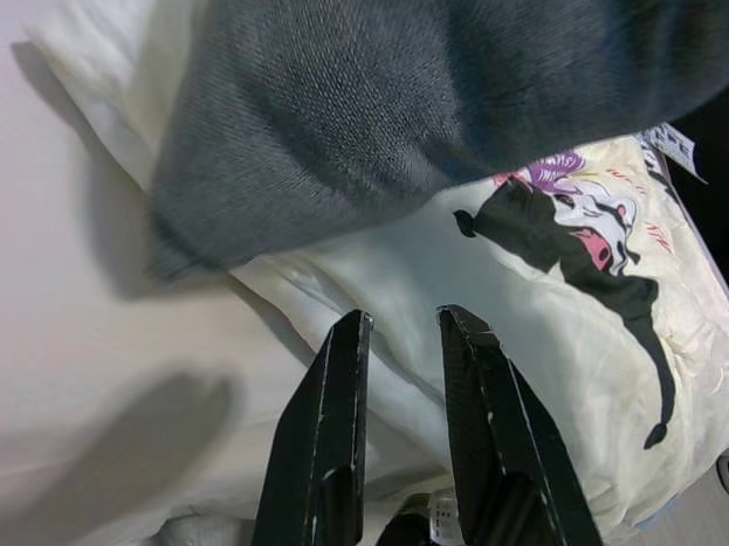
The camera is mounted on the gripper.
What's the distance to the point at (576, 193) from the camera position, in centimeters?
32cm from the camera.
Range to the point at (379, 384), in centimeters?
The point at (379, 384) sits about 21cm away.
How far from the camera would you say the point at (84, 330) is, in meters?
That's 0.17m.
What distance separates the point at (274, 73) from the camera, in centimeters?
11cm.
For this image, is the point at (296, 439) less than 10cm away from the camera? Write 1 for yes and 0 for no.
1
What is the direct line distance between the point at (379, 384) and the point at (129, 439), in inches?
My estimate is 4in.
